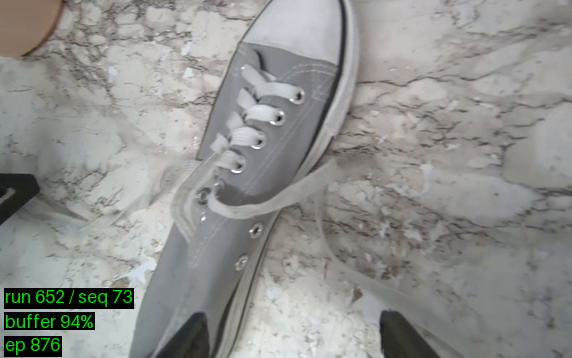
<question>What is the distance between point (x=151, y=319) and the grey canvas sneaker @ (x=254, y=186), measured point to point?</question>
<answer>~91 mm</answer>
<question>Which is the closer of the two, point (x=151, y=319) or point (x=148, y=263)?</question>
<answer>Point (x=151, y=319)</answer>
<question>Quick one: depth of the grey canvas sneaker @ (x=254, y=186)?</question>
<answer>~142 mm</answer>
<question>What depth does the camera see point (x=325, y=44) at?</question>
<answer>~156 mm</answer>
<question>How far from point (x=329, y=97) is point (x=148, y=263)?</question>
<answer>~176 mm</answer>
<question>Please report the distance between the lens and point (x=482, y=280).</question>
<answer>~148 mm</answer>
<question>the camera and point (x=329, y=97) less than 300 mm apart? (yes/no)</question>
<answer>Yes</answer>
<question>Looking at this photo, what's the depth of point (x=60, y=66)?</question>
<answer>~287 mm</answer>
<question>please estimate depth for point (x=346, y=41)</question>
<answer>~160 mm</answer>
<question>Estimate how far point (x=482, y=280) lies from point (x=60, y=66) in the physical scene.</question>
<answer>~405 mm</answer>
